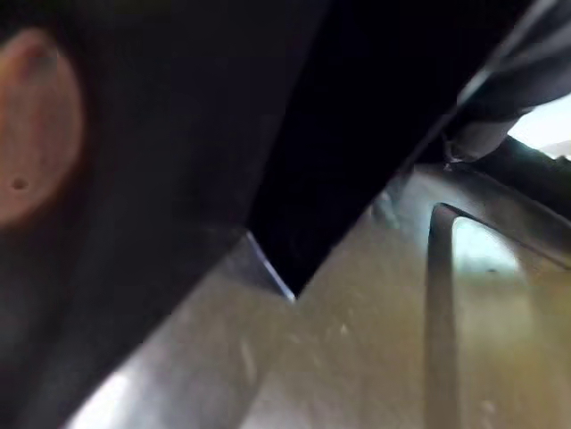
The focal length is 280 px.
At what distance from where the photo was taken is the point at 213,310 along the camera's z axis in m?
0.119

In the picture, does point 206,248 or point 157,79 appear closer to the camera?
point 157,79

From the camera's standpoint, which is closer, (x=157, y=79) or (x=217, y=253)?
(x=157, y=79)

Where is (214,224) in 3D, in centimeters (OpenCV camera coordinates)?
(-3.7, -0.3, 13.2)

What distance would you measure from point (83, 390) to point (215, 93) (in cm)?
12.2

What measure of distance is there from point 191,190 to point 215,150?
2.0cm

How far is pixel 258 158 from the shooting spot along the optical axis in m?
0.123

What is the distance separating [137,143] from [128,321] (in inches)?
2.74

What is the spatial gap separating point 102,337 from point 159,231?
56mm

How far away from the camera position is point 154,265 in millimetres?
133

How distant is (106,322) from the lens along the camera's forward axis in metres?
0.109

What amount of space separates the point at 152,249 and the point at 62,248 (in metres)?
0.036

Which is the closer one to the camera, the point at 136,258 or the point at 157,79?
the point at 157,79

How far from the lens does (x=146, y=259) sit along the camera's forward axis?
137mm

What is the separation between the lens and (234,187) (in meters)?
0.123

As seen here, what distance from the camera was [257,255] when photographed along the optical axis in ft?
0.417

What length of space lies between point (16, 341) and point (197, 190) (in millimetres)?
81

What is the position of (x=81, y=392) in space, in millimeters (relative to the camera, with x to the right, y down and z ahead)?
(-76, 58, 99)

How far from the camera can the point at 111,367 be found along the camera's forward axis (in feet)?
0.345

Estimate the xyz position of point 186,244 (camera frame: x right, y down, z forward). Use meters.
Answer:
(-0.051, 0.007, 0.134)

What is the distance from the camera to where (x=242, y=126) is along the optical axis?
0.133m
